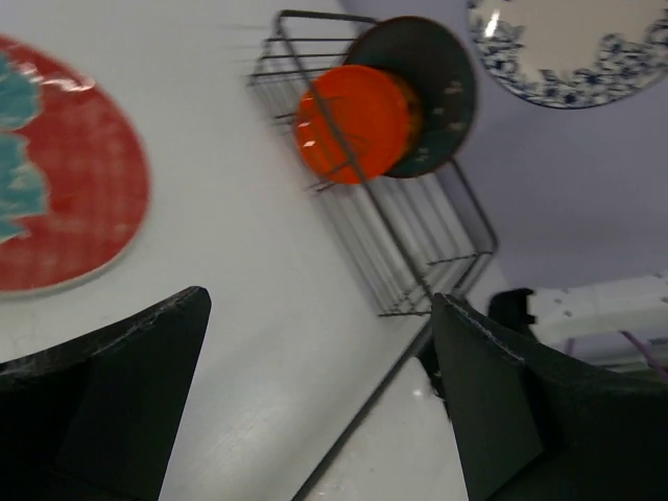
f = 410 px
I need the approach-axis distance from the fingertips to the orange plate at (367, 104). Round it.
40 cm.
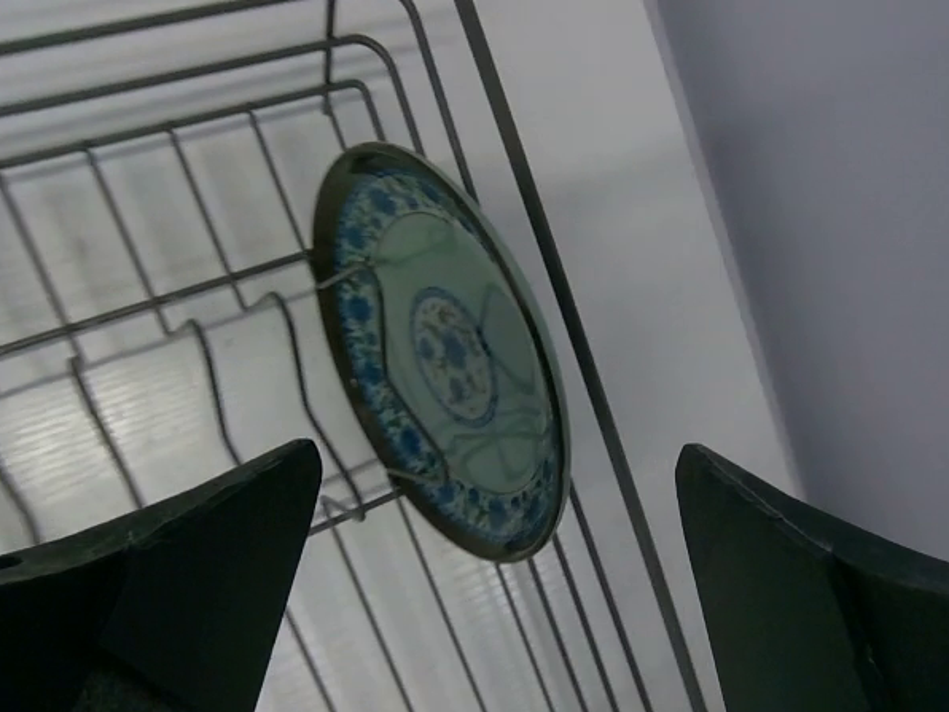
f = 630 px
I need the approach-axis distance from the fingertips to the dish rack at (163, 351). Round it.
9 cm.
